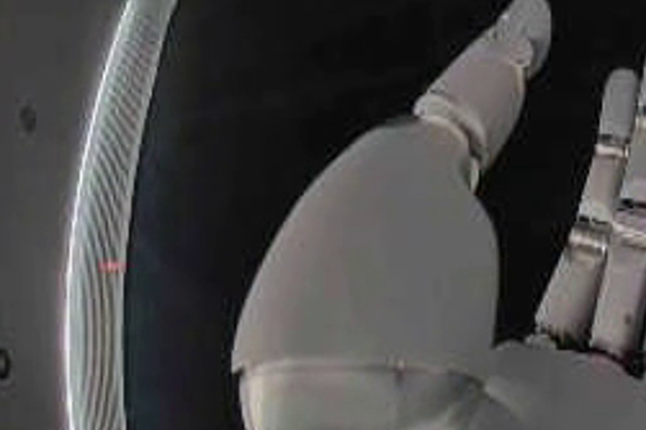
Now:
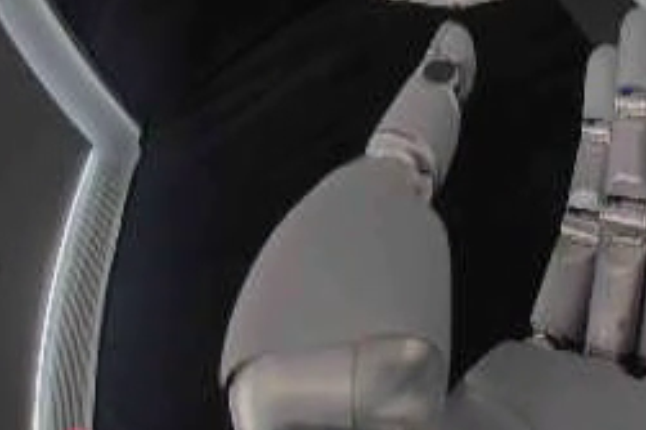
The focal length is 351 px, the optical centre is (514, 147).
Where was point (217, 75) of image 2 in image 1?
out of view
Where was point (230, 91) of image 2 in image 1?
out of view
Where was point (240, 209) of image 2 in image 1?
[279, 35]
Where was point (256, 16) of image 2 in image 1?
out of view
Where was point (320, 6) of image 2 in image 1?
out of view
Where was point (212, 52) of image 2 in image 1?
out of view
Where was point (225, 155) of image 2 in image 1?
out of view
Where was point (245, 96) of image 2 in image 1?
out of view
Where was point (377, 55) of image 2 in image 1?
out of view
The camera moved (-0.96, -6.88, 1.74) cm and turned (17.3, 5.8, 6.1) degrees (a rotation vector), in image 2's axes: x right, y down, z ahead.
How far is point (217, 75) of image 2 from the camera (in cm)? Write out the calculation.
In image 1: out of view, so can't triangulate
Depth by eye ~ 123.4 cm
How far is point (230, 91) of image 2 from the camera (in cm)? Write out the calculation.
In image 1: out of view, so can't triangulate
Depth by eye ~ 115.9 cm
